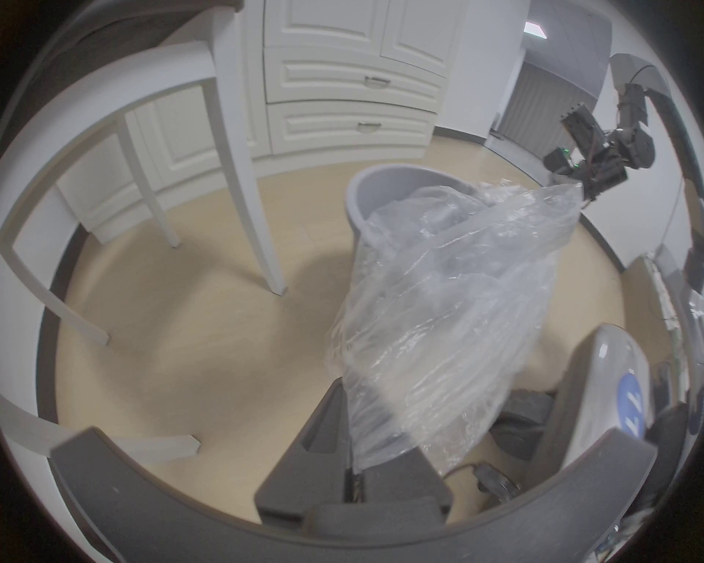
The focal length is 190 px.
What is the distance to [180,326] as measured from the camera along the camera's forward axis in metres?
0.30

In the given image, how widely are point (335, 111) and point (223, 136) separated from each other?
2.070 ft

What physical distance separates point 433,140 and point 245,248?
63.58 inches

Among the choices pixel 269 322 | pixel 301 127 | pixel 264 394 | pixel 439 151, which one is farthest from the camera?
pixel 439 151

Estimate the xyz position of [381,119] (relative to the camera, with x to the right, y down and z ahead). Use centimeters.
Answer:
(12.5, -67.4, 63.3)

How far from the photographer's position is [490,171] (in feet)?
3.46

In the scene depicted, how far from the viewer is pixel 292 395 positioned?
0.27 metres

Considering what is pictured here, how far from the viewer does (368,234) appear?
130 millimetres

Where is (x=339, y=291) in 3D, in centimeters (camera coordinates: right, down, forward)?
(-2.6, 1.8, 39.1)

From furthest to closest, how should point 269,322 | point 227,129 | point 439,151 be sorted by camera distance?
point 439,151 → point 269,322 → point 227,129

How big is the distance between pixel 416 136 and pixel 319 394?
1.09m

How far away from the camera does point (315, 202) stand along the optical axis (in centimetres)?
56.1

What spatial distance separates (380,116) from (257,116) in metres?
0.48

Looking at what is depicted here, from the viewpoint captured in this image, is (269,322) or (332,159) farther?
(332,159)

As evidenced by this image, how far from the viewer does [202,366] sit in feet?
0.89

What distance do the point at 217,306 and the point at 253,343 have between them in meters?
0.12

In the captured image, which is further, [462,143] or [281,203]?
[462,143]

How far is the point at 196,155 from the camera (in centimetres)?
43.2

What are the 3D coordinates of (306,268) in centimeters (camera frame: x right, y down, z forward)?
(-10.1, -3.1, 41.5)

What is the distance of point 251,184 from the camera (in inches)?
7.50

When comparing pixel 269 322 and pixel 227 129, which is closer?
pixel 227 129

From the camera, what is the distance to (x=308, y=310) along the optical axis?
0.36m

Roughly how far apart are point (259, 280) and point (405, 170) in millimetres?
347
